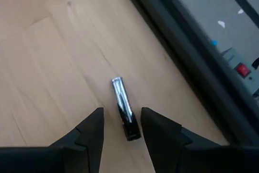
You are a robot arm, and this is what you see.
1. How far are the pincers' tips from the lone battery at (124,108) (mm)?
5 mm
